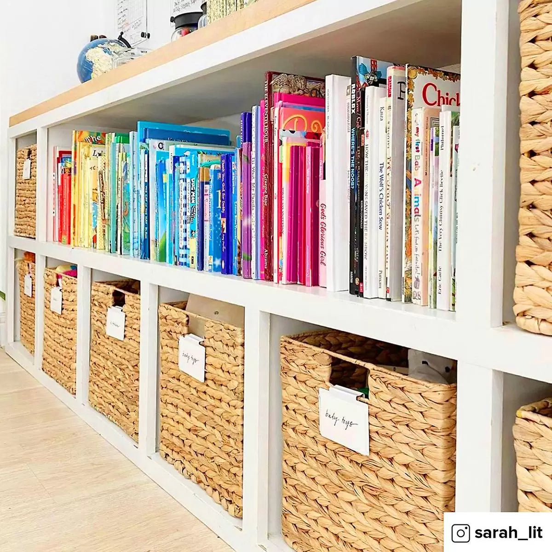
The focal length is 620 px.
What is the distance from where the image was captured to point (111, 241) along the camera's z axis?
1.63 m

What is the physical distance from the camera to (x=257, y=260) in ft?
3.54

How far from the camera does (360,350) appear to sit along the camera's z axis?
1.02m

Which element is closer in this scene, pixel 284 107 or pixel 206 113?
pixel 284 107

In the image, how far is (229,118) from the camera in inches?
71.0

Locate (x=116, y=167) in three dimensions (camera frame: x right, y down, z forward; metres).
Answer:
(-0.41, -0.28, 1.61)

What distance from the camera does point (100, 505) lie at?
1.18 m

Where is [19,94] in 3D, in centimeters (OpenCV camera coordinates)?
(-103, -73, 249)

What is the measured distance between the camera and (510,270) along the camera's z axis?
68 cm

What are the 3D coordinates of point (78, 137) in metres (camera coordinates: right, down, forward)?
(-0.57, -0.40, 1.81)

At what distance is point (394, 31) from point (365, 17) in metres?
0.11

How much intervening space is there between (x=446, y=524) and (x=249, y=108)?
3.80 ft

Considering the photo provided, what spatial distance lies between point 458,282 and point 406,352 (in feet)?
1.34

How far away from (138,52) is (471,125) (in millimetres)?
1458

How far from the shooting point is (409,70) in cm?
80

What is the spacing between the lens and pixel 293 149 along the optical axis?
0.99 meters

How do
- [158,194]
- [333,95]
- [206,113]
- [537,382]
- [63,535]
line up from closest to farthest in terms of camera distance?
[537,382]
[333,95]
[63,535]
[158,194]
[206,113]

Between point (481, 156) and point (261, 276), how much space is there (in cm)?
50

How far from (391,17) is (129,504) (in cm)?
96

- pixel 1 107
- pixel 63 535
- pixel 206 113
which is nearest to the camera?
pixel 63 535

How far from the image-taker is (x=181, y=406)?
48.3 inches

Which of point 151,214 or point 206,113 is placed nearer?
point 151,214
